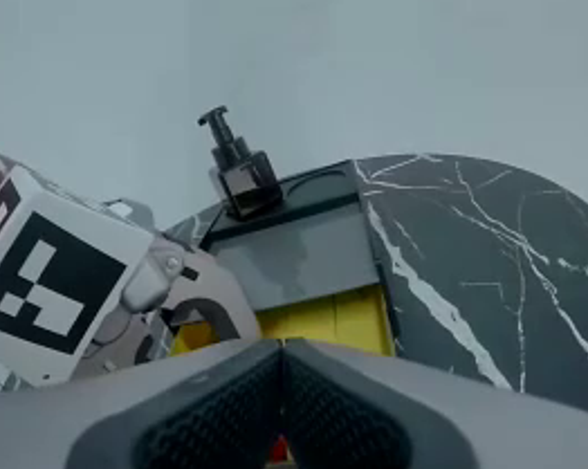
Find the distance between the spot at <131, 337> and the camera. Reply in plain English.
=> Looks like 18.7 cm.
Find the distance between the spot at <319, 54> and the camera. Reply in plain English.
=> Looks like 63.1 cm.
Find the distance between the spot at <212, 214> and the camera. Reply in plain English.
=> Looks like 72.1 cm.
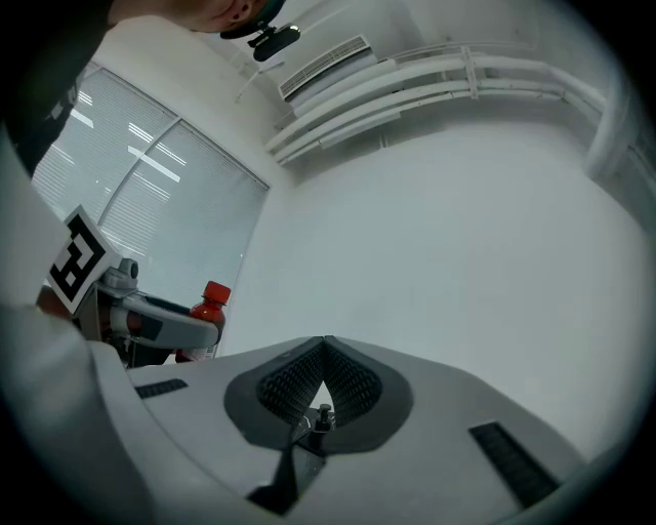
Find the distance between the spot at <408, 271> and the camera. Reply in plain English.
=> Looks like 73.3 cm.
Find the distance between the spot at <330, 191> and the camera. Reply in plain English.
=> Looks like 133.7 cm.
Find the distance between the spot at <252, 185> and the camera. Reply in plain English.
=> Looks like 134.8 cm.
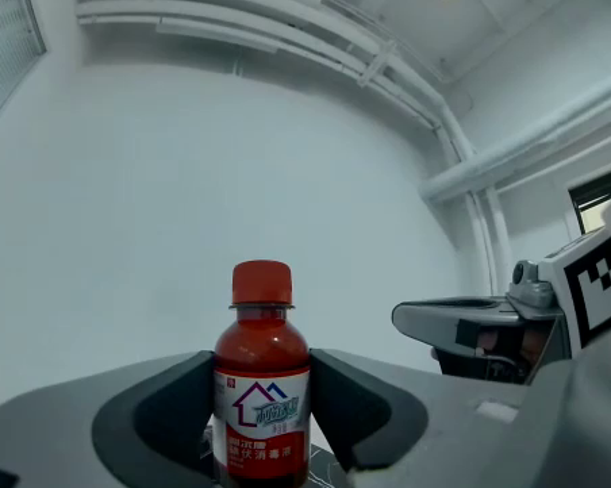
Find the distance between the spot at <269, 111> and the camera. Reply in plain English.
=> Looks like 114.1 cm.
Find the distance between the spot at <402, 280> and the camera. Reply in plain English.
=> Looks like 130.1 cm.
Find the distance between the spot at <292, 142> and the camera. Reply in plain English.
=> Looks like 115.0 cm.
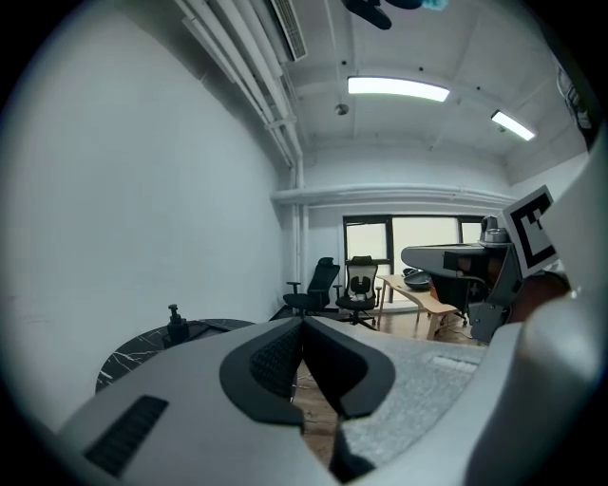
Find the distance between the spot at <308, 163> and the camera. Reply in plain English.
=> Looks like 245.9 cm.
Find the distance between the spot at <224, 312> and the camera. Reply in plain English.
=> Looks like 112.9 cm.
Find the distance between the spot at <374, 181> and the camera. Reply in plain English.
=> Looks like 220.1 cm.
